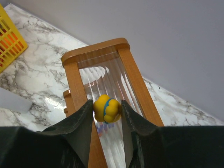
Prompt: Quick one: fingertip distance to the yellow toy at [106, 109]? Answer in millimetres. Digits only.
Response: 16

